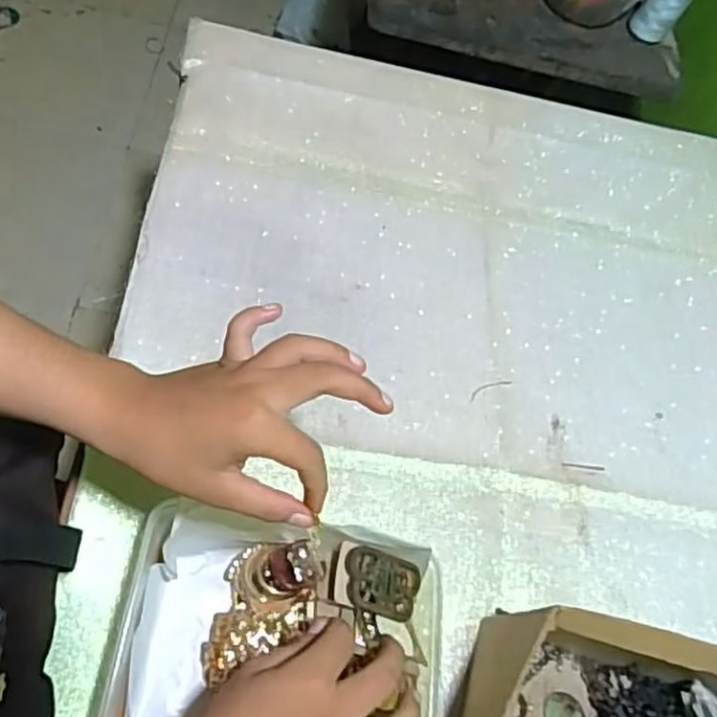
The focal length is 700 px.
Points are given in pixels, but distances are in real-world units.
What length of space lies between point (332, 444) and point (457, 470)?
10.2cm

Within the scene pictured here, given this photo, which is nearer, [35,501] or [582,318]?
[35,501]

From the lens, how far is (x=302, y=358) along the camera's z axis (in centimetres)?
37.3

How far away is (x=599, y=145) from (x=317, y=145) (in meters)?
0.304

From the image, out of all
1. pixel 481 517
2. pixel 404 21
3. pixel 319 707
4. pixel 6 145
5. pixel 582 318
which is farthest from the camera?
pixel 6 145

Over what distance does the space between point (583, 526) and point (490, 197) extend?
31.5 centimetres

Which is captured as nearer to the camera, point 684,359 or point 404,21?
point 684,359

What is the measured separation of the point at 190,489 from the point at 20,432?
0.158m

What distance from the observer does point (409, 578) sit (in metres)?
0.488

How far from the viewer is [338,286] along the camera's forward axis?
0.620 m

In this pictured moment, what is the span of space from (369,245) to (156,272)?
197 millimetres

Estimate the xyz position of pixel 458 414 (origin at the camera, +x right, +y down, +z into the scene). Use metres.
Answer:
(0.080, 0.044, 0.600)

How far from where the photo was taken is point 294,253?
0.623 m

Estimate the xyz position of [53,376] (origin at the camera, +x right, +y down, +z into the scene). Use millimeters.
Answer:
(-156, 9, 343)

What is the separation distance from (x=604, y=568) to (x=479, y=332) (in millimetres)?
208

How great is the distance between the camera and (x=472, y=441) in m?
0.593

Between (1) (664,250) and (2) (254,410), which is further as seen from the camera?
(1) (664,250)

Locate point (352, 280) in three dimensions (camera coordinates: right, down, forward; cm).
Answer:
(-0.7, -7.2, 62.5)

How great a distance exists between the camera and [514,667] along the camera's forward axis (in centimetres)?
44.2

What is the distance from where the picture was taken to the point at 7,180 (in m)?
1.371

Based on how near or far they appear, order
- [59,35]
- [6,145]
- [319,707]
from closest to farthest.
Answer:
1. [319,707]
2. [6,145]
3. [59,35]

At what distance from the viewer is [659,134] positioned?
0.775m

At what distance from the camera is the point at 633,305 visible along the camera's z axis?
685 millimetres
